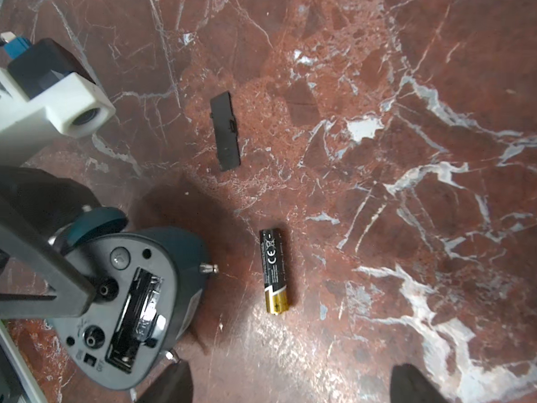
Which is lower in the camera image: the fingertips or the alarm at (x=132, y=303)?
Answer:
The fingertips.
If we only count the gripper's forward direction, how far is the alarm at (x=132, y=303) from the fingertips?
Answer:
6.8 cm.
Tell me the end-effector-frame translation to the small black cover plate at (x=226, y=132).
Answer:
4.9 cm left, 2.9 cm up, 16.5 cm forward.
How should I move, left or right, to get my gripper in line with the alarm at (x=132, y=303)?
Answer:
Left.
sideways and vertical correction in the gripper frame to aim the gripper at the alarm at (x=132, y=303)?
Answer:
9.0 cm left, 3.8 cm down.
